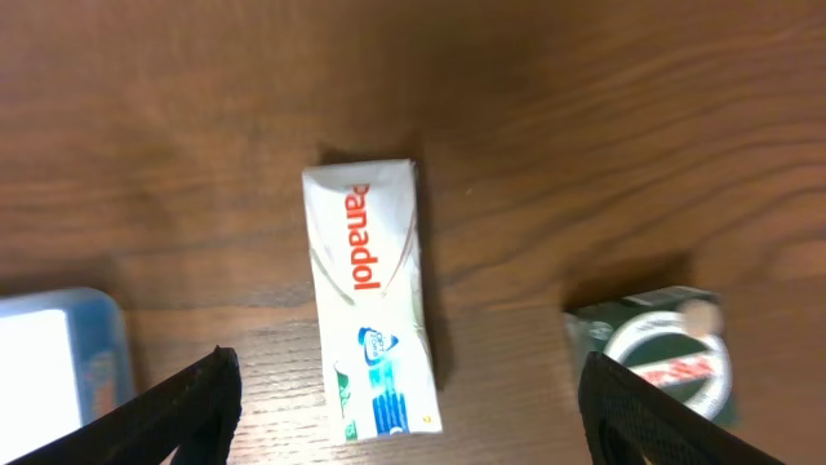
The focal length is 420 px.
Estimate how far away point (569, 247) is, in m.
0.209
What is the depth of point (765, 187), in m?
0.209
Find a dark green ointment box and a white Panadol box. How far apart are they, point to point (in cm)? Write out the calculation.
Dark green ointment box: pixel (654, 330), depth ≈ 18.6 cm
White Panadol box: pixel (359, 194), depth ≈ 18.1 cm
Gap in the image plane ≈ 14.4 cm
Depth gap = 18.6 − 18.1 = 0.5 cm
Total distance = √(gap in the image plane² + depth gap²) = √(14.4² + 0.5²) = 14.4 cm
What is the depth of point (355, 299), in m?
0.180
